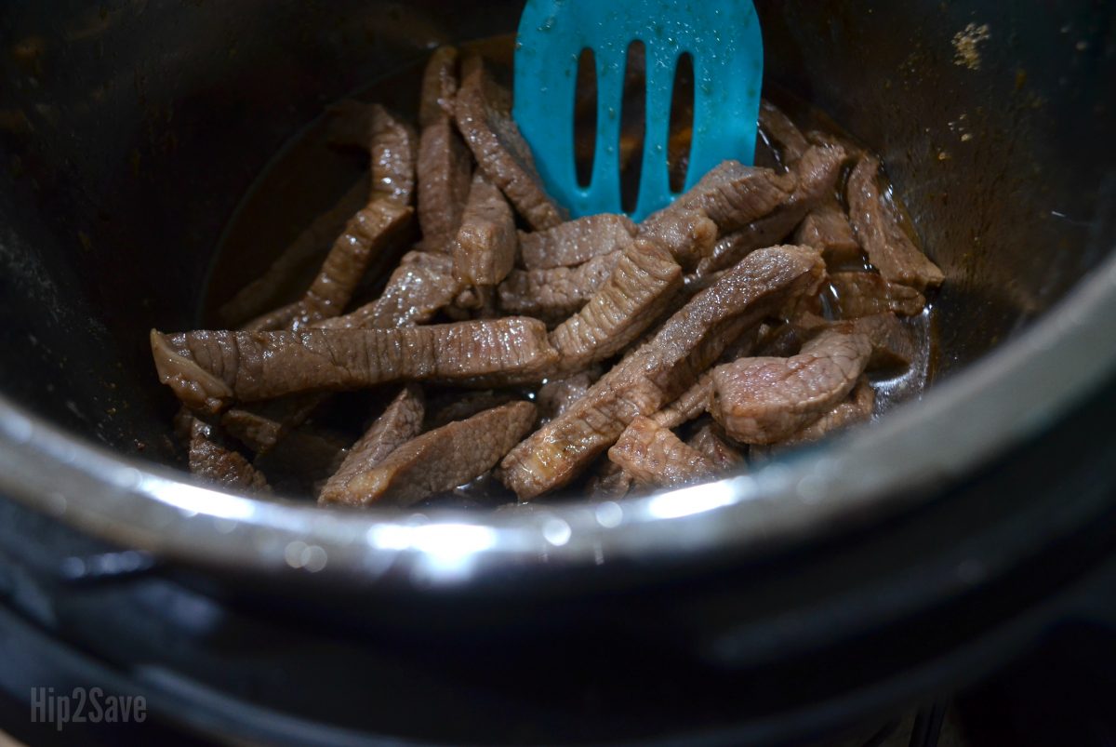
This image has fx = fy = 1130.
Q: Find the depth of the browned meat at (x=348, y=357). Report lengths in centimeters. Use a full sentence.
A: The distance between the lens and the browned meat at (x=348, y=357) is 24.4 cm.
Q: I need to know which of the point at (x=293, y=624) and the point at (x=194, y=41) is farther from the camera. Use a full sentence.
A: Between the point at (x=293, y=624) and the point at (x=194, y=41), the object deeper in the scene is the point at (x=194, y=41).
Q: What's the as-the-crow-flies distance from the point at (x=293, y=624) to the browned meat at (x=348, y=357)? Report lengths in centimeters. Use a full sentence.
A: The distance from the point at (x=293, y=624) to the browned meat at (x=348, y=357) is 9.8 cm.
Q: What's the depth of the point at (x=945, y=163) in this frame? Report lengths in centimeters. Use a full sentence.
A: The range from the camera to the point at (x=945, y=163) is 26.3 cm.
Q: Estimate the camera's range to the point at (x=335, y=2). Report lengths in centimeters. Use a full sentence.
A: The distance from the camera to the point at (x=335, y=2) is 29.3 cm.
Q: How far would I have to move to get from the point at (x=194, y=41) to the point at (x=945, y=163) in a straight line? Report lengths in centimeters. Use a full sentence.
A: The distance separating the point at (x=194, y=41) and the point at (x=945, y=163) is roughly 17.9 cm.
